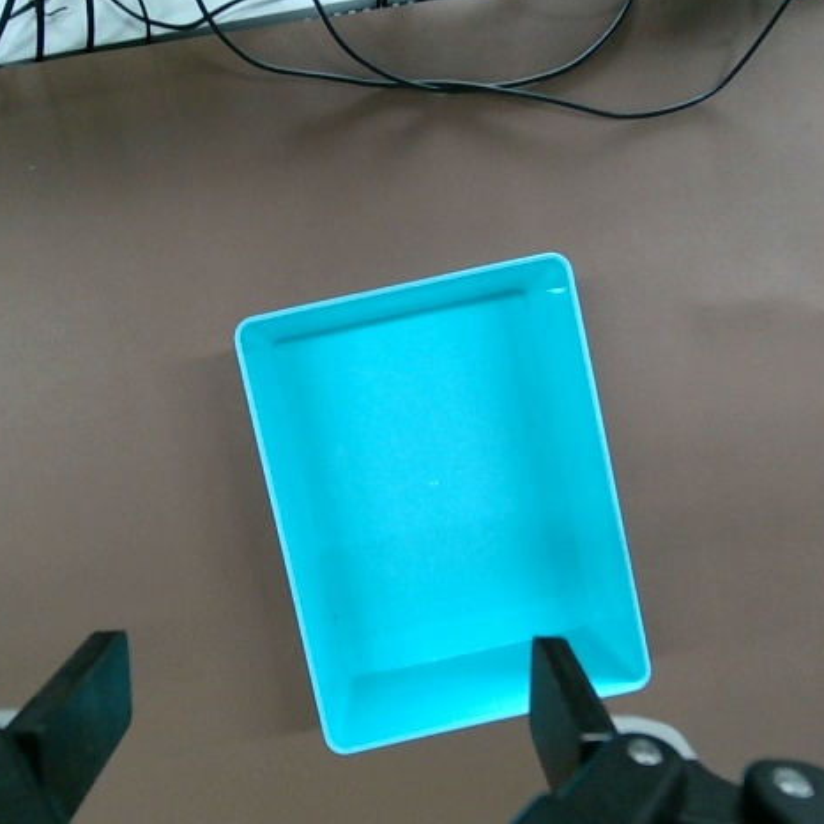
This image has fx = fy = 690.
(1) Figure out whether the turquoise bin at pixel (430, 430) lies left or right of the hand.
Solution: right
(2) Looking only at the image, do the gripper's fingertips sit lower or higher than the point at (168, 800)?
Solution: higher
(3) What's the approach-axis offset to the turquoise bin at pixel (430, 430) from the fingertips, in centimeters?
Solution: 41.9 cm
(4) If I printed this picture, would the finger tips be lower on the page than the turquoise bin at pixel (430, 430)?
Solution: yes
